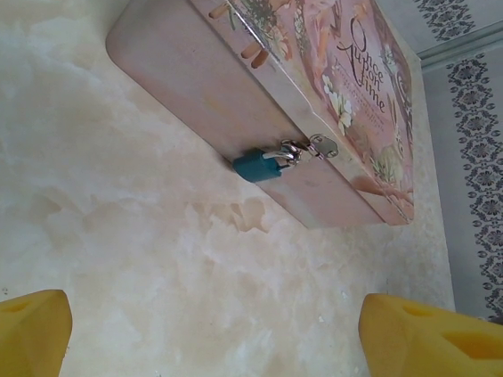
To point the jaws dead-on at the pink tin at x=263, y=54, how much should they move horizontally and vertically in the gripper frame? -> Shift 23 mm right and 53 mm up.
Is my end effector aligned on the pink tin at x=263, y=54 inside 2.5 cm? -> no
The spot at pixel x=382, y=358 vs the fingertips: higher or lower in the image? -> The spot at pixel x=382, y=358 is lower in the image.
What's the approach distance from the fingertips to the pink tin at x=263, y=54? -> Around 107 mm forward.
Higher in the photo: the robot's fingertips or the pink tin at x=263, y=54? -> The pink tin at x=263, y=54 is higher in the photo.
